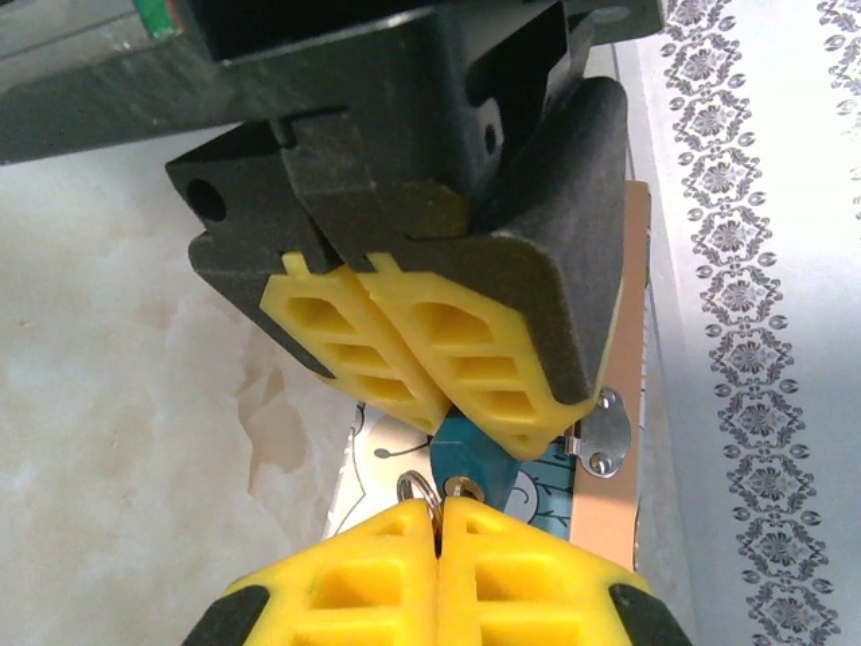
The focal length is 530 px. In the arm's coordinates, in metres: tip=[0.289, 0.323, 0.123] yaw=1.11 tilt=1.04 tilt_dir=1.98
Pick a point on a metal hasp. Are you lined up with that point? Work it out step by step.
Metal hasp: at (599, 440)
Spot straight below the gripper: (166, 504)
Error right in the image ≈ 0.047 m
Error up in the image ≈ 0.016 m
Image right, in the arm's axes = (cos(yaw), sin(yaw)) = (cos(1.11), sin(1.11)) = (0.445, 0.896)
Image up, in the arm's axes = (-sin(yaw), cos(yaw)) = (-0.896, 0.445)
Move = error right × image right + error up × image up = 0.047 × (0.445, 0.896) + 0.016 × (-0.896, 0.445) = (0.007, 0.049) m
Target = tip + move = (0.289, 0.323) + (0.007, 0.049) = (0.296, 0.372) m
Length of the move = √(0.007² + 0.049²) = 0.049 m
Lined up (within 0.02 m)? 0.049 ≥ 0.02, so no
